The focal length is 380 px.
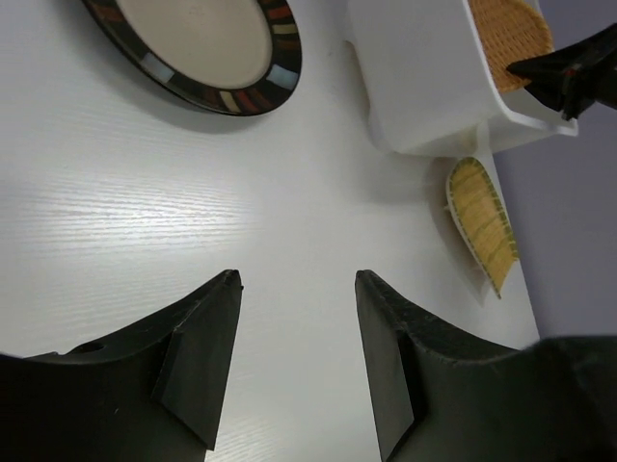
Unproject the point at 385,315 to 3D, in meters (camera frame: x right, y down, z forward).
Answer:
(0.019, 0.020, 0.095)

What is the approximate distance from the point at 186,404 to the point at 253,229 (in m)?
0.260

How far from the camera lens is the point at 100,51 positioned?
0.942 feet

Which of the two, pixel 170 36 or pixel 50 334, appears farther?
pixel 170 36

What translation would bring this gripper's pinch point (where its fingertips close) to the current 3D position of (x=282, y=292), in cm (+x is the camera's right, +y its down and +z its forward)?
(-2.0, 3.5, 19.9)

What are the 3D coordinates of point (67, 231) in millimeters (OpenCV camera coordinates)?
(-160, -3, 245)

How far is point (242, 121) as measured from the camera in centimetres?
36.3

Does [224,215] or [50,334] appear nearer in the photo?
[50,334]

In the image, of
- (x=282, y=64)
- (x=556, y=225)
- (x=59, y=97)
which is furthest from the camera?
(x=556, y=225)

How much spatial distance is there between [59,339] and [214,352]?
0.175 m

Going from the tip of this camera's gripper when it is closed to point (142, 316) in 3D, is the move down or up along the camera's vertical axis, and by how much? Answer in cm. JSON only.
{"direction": "down", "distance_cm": 4.0}

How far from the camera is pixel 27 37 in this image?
0.840 feet

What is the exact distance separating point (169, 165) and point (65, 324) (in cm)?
13.9

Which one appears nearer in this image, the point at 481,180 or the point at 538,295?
the point at 481,180

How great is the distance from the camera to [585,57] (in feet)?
1.416

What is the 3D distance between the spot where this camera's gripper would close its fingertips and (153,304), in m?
0.166

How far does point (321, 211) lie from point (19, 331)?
275 mm

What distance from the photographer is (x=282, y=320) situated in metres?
0.341

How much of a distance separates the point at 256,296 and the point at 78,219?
14.8 cm

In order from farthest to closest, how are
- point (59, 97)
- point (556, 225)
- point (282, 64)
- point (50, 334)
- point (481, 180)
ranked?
point (556, 225)
point (481, 180)
point (282, 64)
point (59, 97)
point (50, 334)

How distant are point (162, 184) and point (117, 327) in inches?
4.42

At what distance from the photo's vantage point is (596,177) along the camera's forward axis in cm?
66.6

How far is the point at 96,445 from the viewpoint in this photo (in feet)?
0.191

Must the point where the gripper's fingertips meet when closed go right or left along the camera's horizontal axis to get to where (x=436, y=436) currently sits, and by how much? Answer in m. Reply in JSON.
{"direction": "right", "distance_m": 0.027}

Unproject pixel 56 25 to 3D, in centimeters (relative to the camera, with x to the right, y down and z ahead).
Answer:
(-18.5, -15.3, 27.0)

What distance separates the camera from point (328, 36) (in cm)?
49.1

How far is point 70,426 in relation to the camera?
5.2 centimetres
